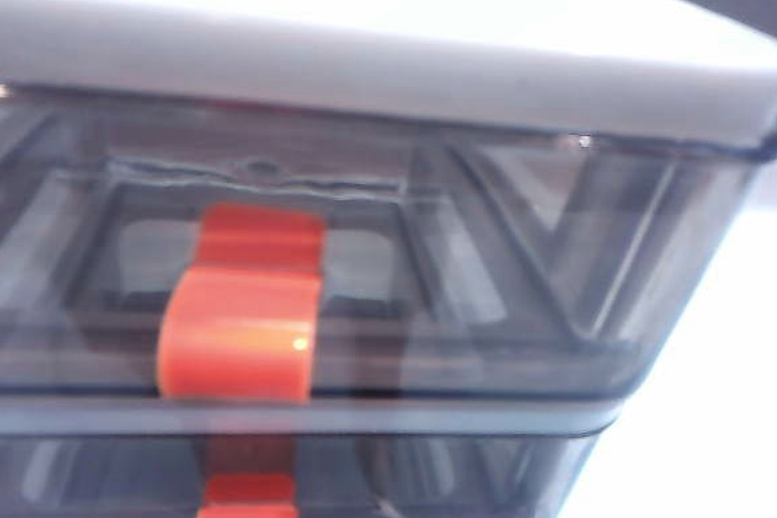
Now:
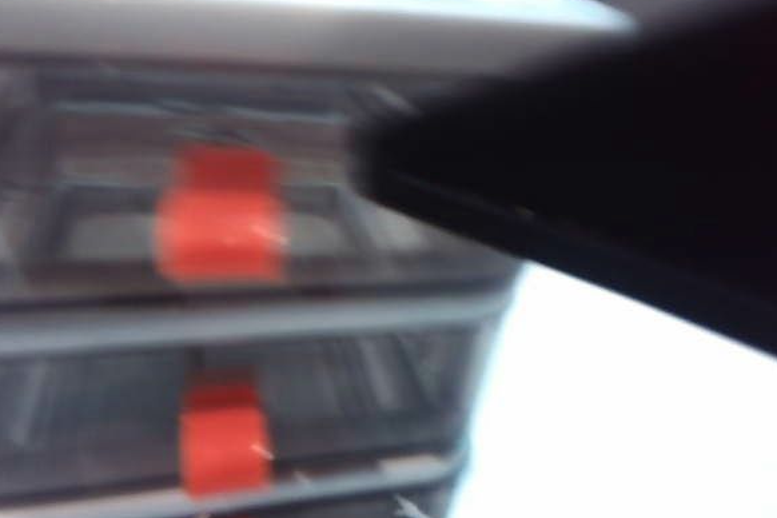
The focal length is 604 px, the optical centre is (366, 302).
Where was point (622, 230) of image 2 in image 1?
moved
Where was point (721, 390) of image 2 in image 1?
out of view
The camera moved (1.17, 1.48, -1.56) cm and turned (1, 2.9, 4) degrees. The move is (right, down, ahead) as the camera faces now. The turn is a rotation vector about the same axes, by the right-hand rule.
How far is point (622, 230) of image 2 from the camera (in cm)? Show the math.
Match in image 1: it moved, so can't triangulate
Depth ≈ 7.6 cm
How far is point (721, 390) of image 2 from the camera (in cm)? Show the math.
Match in image 1: out of view, so can't triangulate
Depth ≈ 29.0 cm
